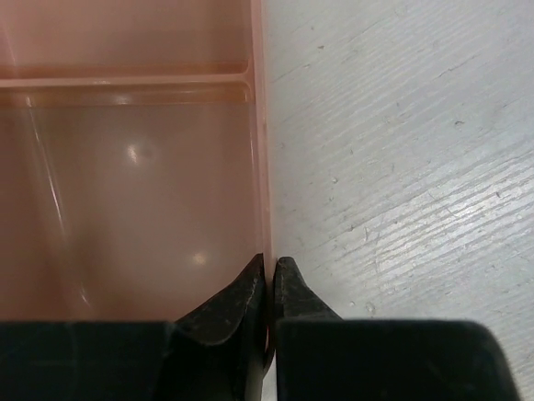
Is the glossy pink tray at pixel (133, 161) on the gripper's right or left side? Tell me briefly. Left!
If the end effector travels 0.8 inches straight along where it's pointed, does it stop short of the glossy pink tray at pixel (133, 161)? yes
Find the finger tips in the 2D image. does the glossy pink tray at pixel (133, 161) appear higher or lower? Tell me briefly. The glossy pink tray at pixel (133, 161) is higher in the 2D image.
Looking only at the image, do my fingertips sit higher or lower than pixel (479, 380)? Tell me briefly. In the image, the fingertips appear higher than pixel (479, 380).
